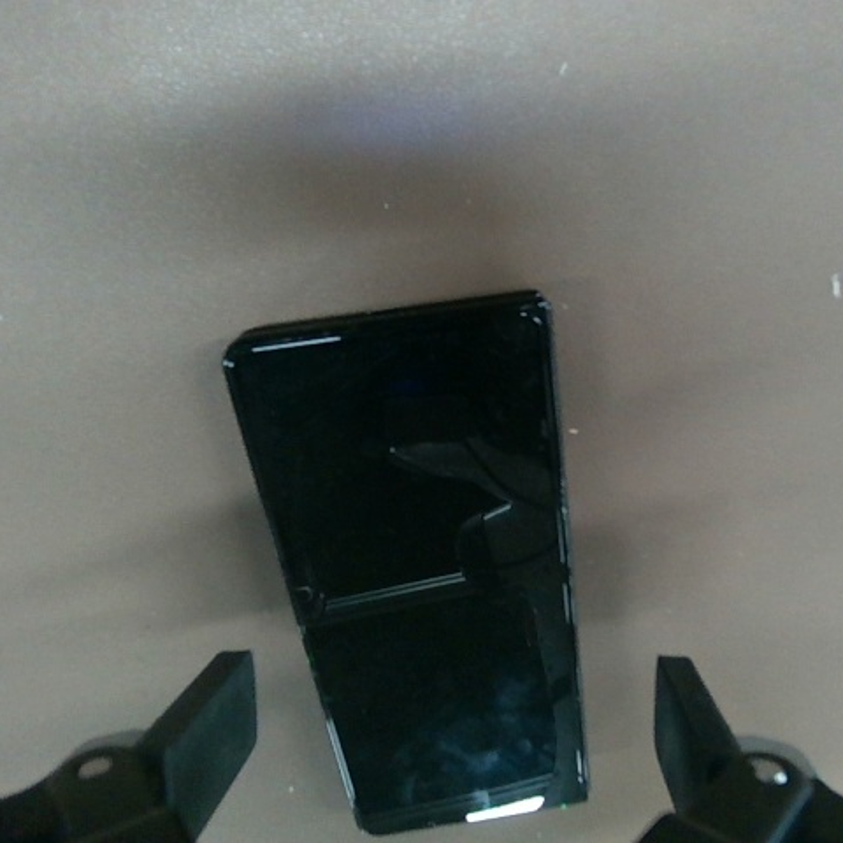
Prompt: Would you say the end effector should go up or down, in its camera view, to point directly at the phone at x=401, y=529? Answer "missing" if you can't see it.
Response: Up

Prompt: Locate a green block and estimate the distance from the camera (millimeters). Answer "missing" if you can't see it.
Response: missing

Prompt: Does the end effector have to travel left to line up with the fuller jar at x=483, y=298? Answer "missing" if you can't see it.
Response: missing

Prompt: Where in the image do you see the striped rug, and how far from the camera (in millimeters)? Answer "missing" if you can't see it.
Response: missing

